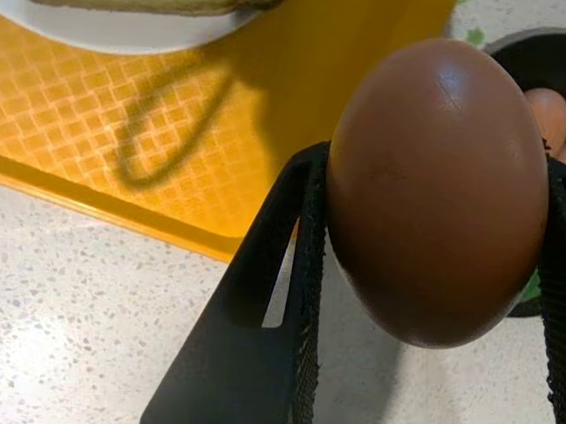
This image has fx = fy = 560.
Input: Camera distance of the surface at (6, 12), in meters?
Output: 0.294 meters.
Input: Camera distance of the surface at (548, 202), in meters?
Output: 0.104 meters.
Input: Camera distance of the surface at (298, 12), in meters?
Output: 0.327 meters.
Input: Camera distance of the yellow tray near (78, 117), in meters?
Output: 0.330 meters.
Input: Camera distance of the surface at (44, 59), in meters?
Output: 0.319 meters.
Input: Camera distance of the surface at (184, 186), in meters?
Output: 0.350 meters.
